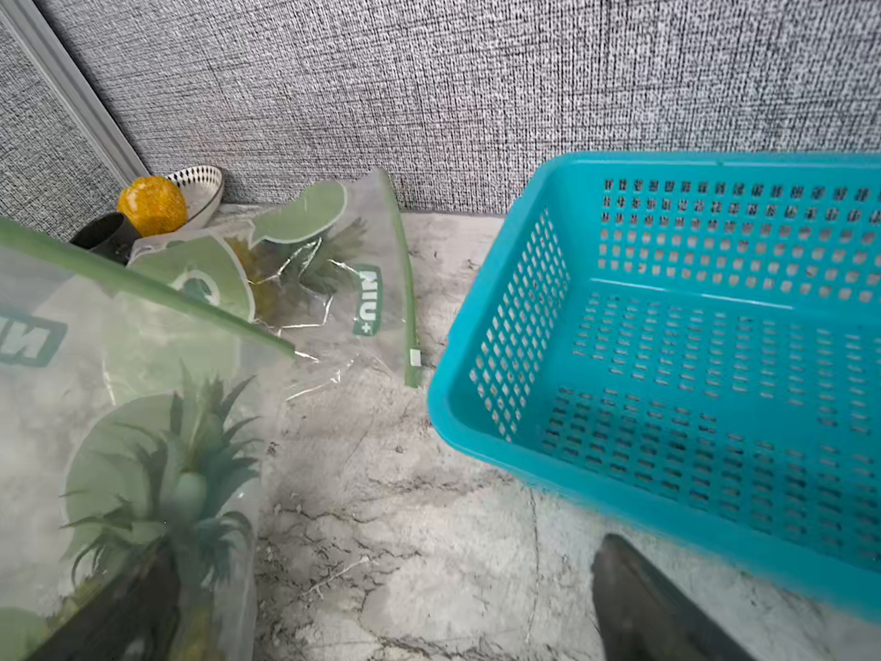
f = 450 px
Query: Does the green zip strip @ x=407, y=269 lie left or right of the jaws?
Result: right
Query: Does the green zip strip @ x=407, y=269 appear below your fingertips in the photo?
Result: no
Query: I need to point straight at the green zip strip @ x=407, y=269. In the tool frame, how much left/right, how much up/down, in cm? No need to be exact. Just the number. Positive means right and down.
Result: [1, 8]
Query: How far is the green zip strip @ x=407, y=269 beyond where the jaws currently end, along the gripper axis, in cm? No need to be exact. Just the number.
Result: 35
